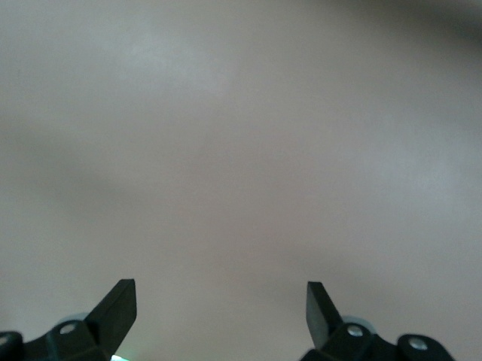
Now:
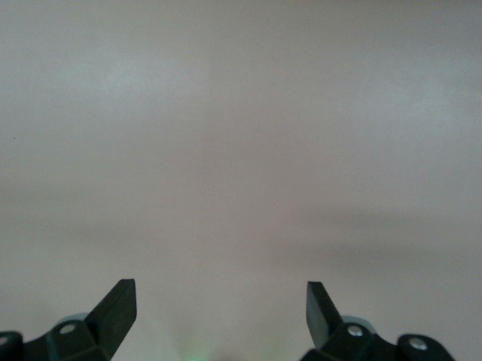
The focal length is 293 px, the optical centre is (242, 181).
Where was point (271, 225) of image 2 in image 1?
[242, 245]
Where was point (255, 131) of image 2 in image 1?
[257, 147]
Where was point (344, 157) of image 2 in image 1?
[335, 203]
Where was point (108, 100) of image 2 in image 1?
[125, 68]
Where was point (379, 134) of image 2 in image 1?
[376, 193]
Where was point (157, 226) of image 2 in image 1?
[128, 207]
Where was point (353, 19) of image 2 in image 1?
[387, 74]
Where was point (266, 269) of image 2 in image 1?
[222, 287]
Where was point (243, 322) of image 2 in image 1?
[181, 333]
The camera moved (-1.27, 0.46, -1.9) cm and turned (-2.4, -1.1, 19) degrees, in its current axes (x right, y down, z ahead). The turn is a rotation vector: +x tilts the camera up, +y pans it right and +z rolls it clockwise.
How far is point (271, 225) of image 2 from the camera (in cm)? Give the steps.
Same point in image 1: (242, 245)
Lens distortion: small
Corrected for the turn = (242, 245) rotated by (2.4, 1.1, -19) degrees = (266, 228)
Parallax in x = 266 - 271 = -5 px, too small to triangulate
Estimated depth ≈ 59.2 cm
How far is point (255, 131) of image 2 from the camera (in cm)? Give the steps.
Same point in image 1: (257, 147)
Lens distortion: small
Corrected for the turn = (257, 147) rotated by (2.4, 1.1, -19) degrees = (249, 131)
Parallax in x = 249 - 255 = -6 px, too small to triangulate
Estimated depth ≈ 56.2 cm
